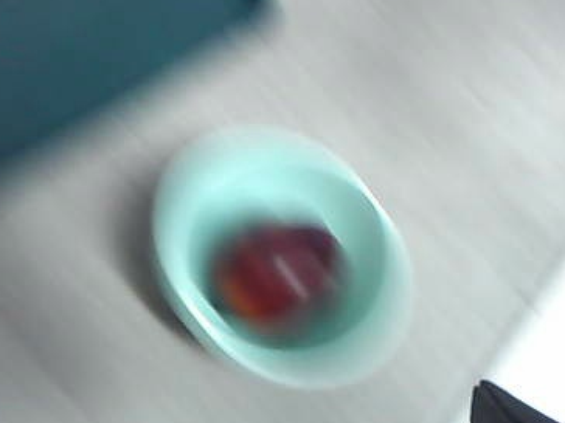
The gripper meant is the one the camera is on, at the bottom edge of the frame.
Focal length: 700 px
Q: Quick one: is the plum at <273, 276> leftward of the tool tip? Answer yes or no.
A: No.
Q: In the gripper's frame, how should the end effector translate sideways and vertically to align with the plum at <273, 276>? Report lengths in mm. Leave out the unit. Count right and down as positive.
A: 17, 63
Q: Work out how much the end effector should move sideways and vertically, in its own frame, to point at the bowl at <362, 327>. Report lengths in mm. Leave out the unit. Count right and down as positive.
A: 61, 93
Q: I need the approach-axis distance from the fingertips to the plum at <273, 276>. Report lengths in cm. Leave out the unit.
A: 19.8
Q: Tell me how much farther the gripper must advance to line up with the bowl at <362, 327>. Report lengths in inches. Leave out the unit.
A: 8.0
